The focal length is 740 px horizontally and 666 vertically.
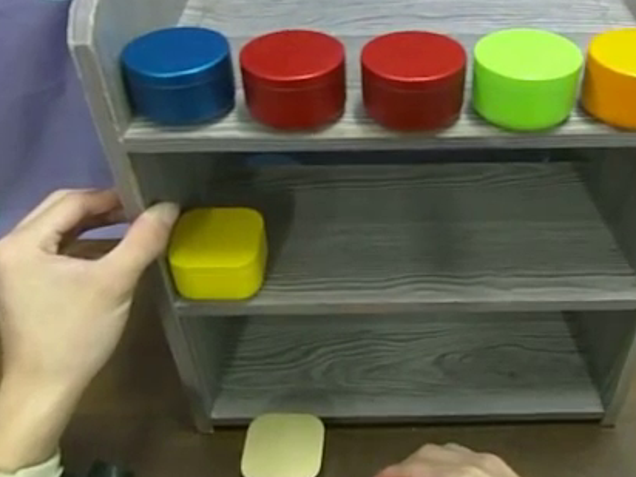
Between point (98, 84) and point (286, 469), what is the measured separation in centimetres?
33.0

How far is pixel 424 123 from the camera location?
1.211ft

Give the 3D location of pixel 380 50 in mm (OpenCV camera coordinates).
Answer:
(31, -104, 357)

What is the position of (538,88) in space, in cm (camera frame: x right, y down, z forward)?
(10.9, -8.1, 35.0)

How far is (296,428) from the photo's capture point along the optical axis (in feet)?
1.849

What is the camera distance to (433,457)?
19.82 inches

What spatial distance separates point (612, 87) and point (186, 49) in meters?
0.214

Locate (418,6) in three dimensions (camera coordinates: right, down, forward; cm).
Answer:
(6.6, -17.0, 46.9)

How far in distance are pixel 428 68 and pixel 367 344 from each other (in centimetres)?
33.8

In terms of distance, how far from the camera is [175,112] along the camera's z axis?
0.372 metres

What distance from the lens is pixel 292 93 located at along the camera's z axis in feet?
1.179

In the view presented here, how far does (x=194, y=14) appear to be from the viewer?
473 mm

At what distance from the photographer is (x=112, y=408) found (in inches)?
25.65

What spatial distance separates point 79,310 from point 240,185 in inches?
8.12

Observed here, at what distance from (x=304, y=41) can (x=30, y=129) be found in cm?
40.0

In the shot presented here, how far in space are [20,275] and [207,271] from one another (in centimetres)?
10.2

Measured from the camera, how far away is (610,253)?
0.493m

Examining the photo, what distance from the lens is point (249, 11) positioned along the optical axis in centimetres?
47.4
